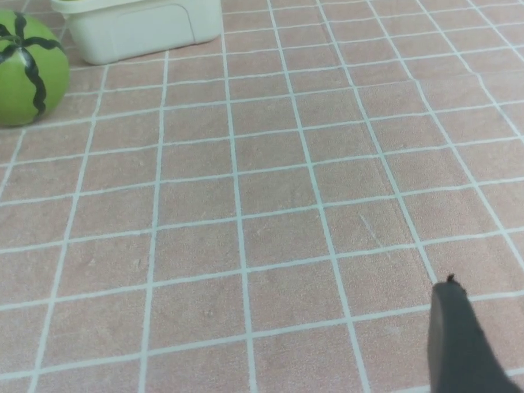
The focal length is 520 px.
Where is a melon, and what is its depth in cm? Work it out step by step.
Location: (3, 67)
Endpoints: (0, 9), (0, 125)
Apparent span = 125 − 9 = 116 px
Actual span ≈ 7.6 cm
Distance from the camera = focal length × actual span / apparent span = 520 × 7.6 / 116 = 34.1 cm
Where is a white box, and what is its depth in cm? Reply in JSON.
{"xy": [139, 23], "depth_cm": 42.8}
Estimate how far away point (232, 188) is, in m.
0.321
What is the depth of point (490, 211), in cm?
28.7
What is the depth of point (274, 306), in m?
0.254
